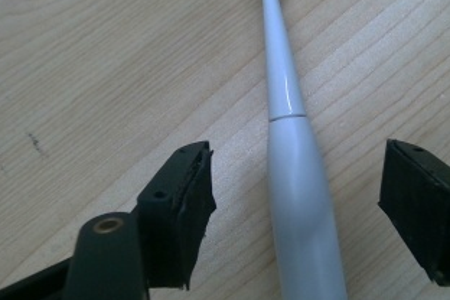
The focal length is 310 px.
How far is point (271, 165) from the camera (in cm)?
12.4
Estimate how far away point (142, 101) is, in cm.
14.9
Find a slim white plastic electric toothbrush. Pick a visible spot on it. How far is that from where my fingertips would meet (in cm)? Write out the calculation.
Where the fingertips would meet: at (292, 166), depth ≈ 11.4 cm
Slim white plastic electric toothbrush: at (299, 189), depth ≈ 11.7 cm
Ahead = object depth - fingertip depth = 11.7 - 11.4 = 0.3 cm
Right of the fingertips ≈ 0.3 cm
Down from the fingertips ≈ 0.9 cm
Straight-line distance = √(ahead² + right² + down²) = √(0.3² + 0.3² + 0.9²) = 1.0 cm
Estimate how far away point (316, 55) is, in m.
0.142
